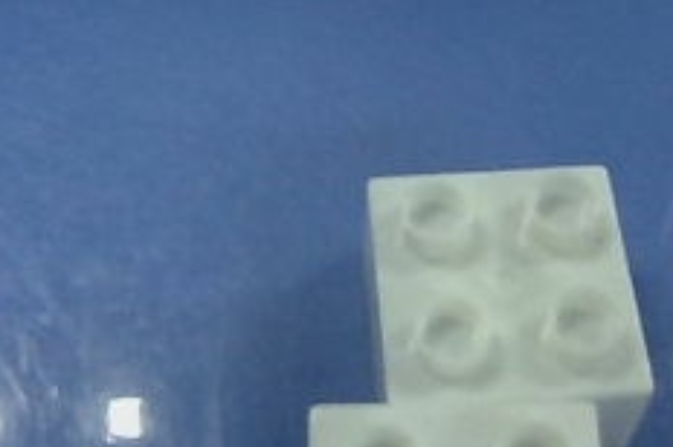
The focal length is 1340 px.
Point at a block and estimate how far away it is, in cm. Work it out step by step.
Pixel: (506, 300)
Edge pixels: (379, 320), (637, 305)
Apparent span = sqrt((637 - 379)^2 + (320 - 305)^2) = 258 px
Actual span: about 3.2 cm
Distance from the camera = focal length * actual span / apparent span = 1340 * 3.2 / 258 = 16.6 cm
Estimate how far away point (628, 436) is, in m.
0.171
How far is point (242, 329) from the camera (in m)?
0.185
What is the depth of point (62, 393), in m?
0.178
